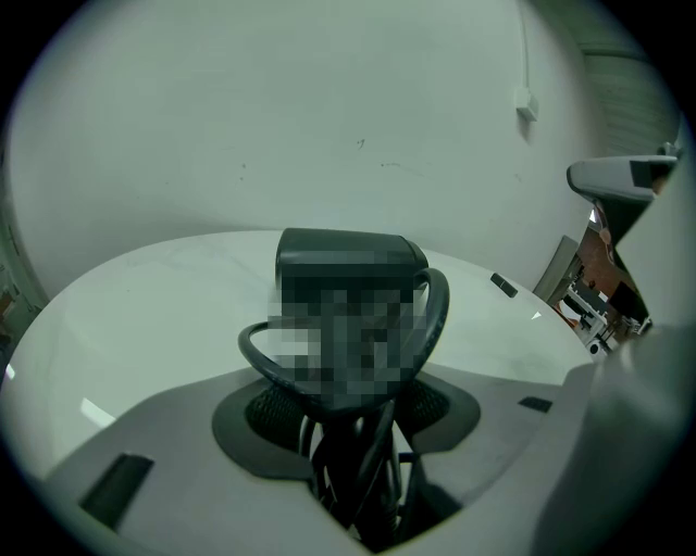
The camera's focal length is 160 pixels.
| depth at pixel (376, 200) | 35.9 centimetres |
| pixel (376, 200) to pixel (347, 138) dist | 14.9 centimetres |
| nearer to lens (pixel (395, 210) / pixel (460, 241)) | pixel (395, 210) |
| camera-to-pixel (467, 285) distance | 29.5 centimetres |
| pixel (300, 218) depth estimate | 35.2 centimetres |
